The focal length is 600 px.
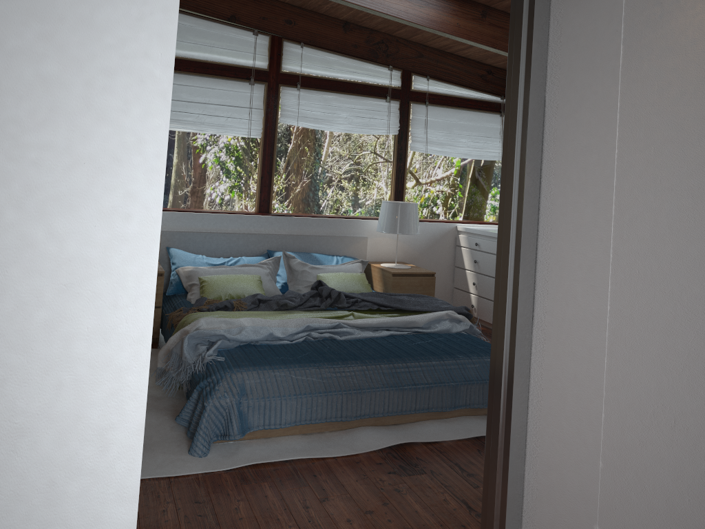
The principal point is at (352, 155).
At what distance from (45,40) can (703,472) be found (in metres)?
1.21

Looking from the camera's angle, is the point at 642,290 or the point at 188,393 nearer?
the point at 642,290

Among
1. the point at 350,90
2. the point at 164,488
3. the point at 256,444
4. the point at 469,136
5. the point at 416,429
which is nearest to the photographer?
the point at 164,488

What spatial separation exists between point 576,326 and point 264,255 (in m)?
4.08

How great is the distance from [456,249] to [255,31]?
2.90 m

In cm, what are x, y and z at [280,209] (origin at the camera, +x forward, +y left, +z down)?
(552, 66, 50)

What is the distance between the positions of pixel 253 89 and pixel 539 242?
4238 mm

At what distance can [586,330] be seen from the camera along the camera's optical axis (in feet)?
4.30

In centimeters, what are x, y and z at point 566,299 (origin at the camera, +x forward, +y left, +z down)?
(137, -49, 33)

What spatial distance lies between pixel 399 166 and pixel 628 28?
15.6ft

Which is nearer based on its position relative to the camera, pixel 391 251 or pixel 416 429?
pixel 416 429

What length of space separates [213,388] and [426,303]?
185cm

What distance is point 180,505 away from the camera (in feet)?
7.44

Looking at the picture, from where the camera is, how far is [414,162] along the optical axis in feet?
19.9

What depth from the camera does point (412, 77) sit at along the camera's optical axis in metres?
6.06

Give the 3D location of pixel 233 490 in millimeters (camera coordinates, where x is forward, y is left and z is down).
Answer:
(2406, 478, 1340)

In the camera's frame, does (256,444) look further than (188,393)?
No

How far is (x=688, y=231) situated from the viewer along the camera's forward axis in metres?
1.11

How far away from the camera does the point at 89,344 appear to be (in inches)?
21.2

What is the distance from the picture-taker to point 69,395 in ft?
1.74

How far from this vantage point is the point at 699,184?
1093 millimetres

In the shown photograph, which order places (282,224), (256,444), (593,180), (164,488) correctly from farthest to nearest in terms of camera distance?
(282,224) → (256,444) → (164,488) → (593,180)

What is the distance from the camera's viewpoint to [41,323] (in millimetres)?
523
